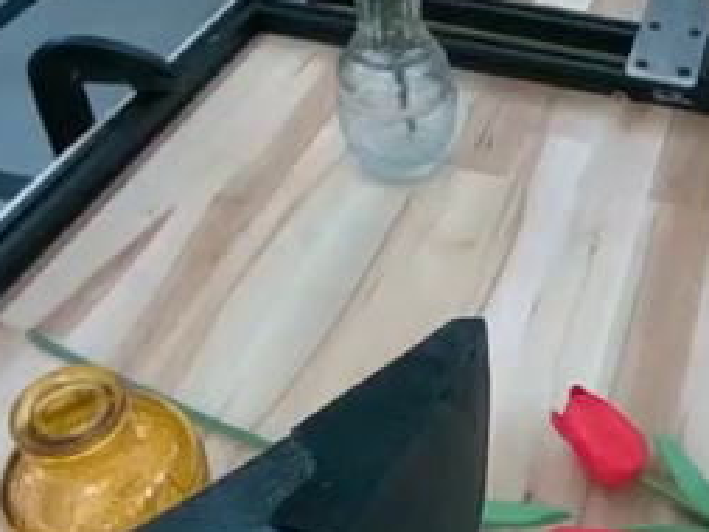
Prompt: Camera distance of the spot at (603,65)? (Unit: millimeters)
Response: 620 millimeters

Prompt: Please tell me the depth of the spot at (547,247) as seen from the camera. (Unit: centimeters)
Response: 52 centimeters

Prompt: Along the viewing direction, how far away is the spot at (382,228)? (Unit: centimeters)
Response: 55 centimeters

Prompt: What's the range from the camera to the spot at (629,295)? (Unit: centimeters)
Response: 49 centimeters

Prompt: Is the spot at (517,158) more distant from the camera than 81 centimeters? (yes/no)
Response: no

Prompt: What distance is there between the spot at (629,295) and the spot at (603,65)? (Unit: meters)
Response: 0.21 meters

